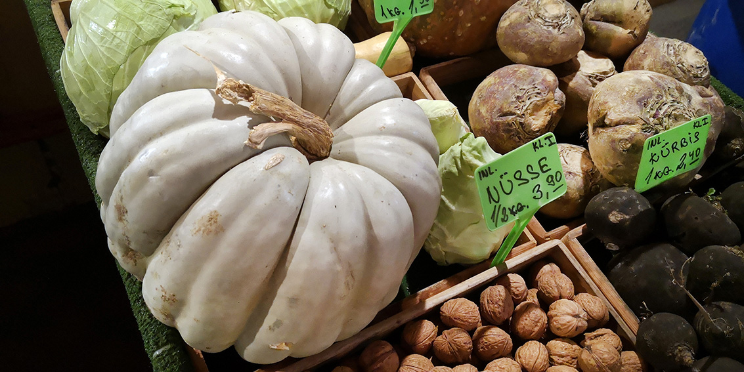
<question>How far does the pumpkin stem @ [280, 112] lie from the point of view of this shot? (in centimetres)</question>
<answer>About 58.9 cm.</answer>
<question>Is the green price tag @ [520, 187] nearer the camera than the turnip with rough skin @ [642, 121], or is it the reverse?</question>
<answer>The green price tag.</answer>
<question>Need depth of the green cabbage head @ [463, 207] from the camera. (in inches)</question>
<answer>About 29.7 in.</answer>
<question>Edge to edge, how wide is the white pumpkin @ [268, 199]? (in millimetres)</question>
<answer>About 319 mm.</answer>
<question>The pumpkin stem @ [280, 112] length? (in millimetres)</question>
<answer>About 160 mm.</answer>
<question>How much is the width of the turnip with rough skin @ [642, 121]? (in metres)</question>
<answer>About 0.146 m.</answer>
